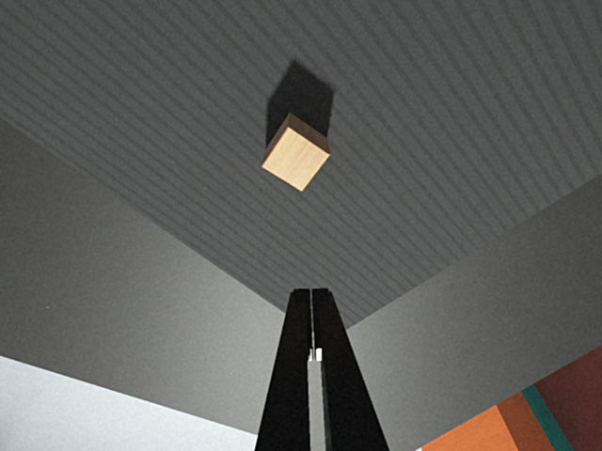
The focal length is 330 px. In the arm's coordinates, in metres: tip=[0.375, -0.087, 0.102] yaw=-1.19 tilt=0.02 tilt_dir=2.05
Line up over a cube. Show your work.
Cube: pixel (295, 152)
Where the gripper would land: (307, 173)
Error right in the image ~ -0.008 m
Error up in the image ~ 0.029 m
Image right, in the arm's axes = (cos(yaw), sin(yaw)) = (cos(-1.19), sin(-1.19)) = (0.372, -0.928)
Image up, in the arm's axes = (-sin(yaw), cos(yaw)) = (0.928, 0.372)
Move = error right * image right + error up * image up = -0.008 * (0.372, -0.928) + 0.029 * (0.928, 0.372) = (0.024, 0.018) m
Goal = tip + move = (0.375, -0.087) + (0.024, 0.018) = (0.399, -0.069) m
Distance to move = sqrt(0.024**2 + 0.018**2) = 0.030 m
Lined up before moving (within 0.02 m)? 0.030 >= 0.02, so no
